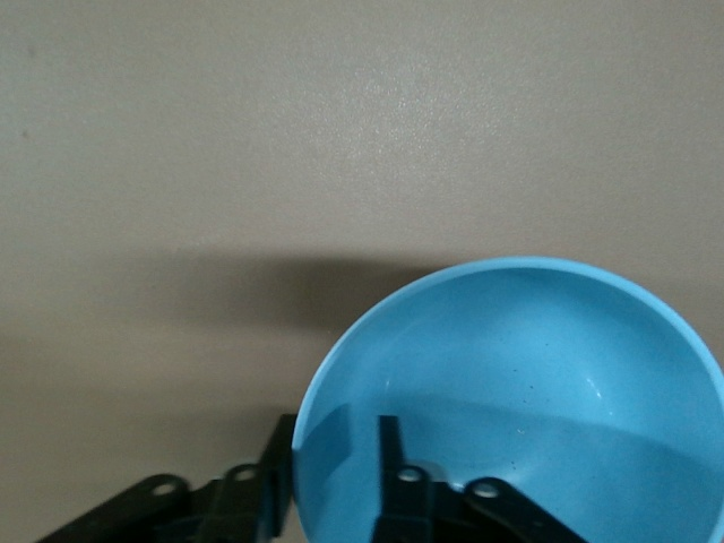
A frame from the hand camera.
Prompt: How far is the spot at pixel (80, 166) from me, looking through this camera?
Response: 17.1 centimeters

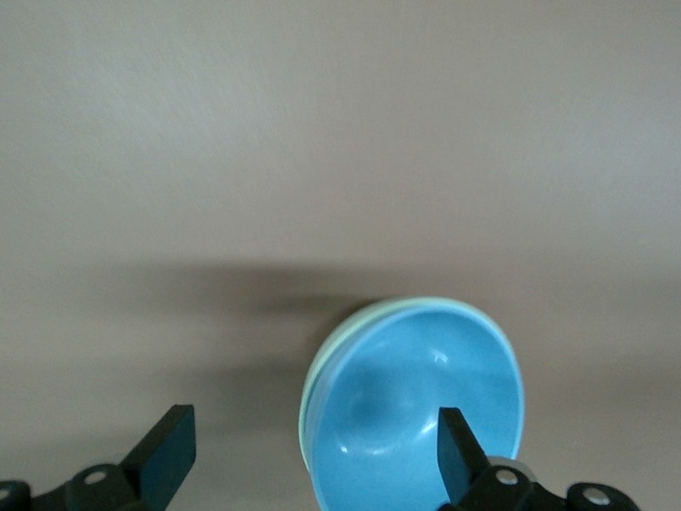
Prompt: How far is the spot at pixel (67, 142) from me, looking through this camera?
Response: 20.7 centimeters

